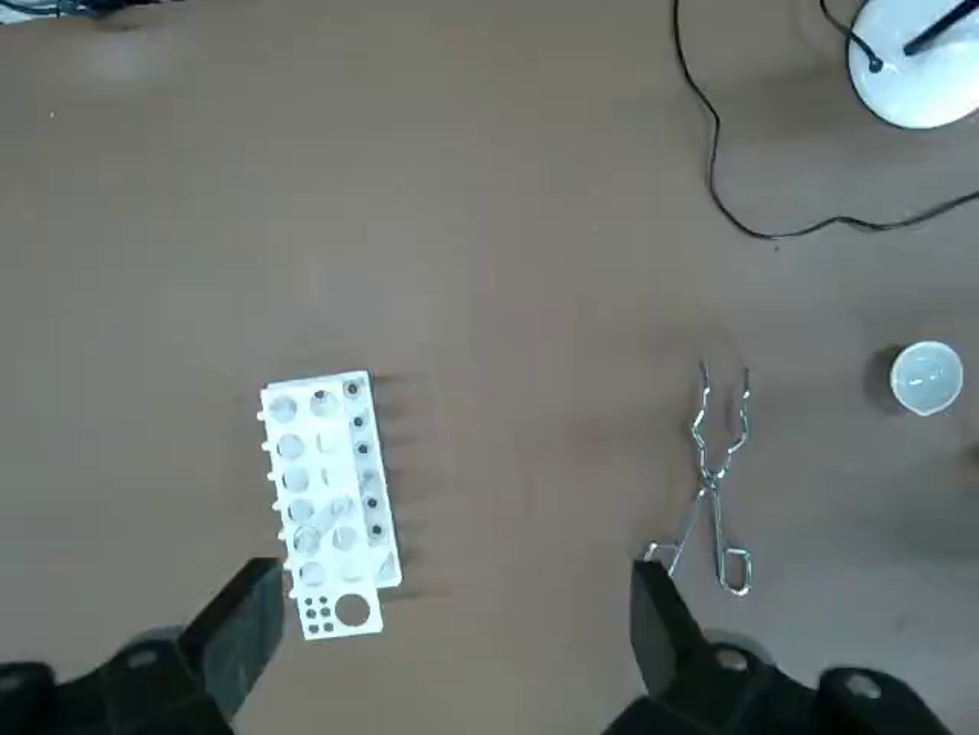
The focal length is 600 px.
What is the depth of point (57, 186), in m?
0.584
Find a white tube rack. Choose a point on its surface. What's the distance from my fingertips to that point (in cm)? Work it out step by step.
Where the fingertips would meet: pixel (460, 568), depth ≈ 15.6 cm
White tube rack: pixel (326, 496), depth ≈ 50.4 cm
Ahead = object depth - fingertip depth = 50.4 - 15.6 = 34.8 cm
Right of the fingertips ≈ -13.2 cm
Down from the fingertips ≈ 5.2 cm
Straight-line distance = √(ahead² + right² + down²) = √(34.8² + (-13.2)² + 5.2²) = 37.6 cm
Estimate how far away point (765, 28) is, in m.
0.544
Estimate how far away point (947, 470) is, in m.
0.578
